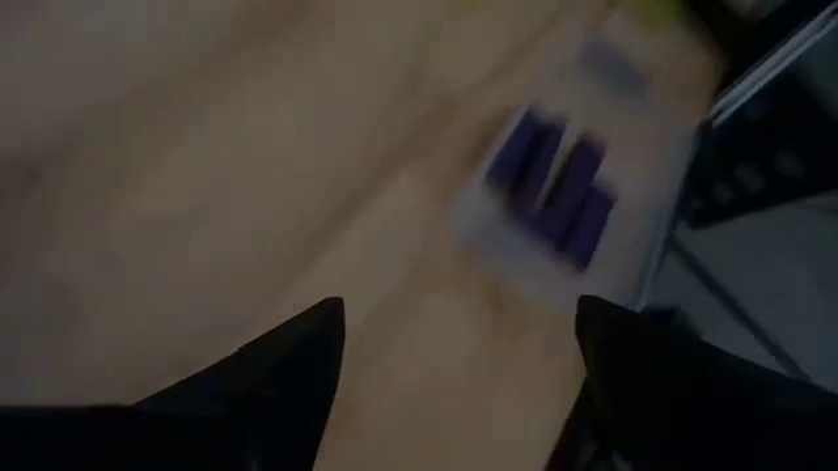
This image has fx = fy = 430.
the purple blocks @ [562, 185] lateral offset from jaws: 10.2 centimeters right
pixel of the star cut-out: no star cut-out visible
